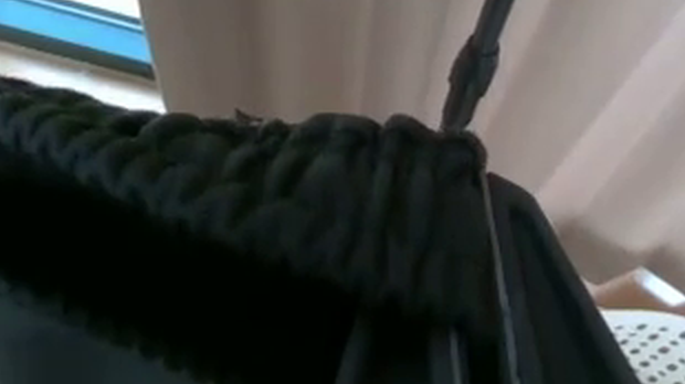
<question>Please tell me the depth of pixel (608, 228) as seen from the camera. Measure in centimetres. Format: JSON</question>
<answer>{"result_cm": 119.1}</answer>
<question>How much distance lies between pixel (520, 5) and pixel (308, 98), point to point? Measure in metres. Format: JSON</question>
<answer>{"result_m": 0.369}</answer>
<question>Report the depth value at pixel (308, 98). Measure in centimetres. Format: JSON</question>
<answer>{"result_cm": 110.3}</answer>
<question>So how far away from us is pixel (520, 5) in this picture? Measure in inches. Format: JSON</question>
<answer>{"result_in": 33.7}</answer>
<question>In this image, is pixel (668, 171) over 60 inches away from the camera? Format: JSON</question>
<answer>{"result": false}</answer>
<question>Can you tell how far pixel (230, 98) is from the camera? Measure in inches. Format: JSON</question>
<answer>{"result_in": 46.4}</answer>
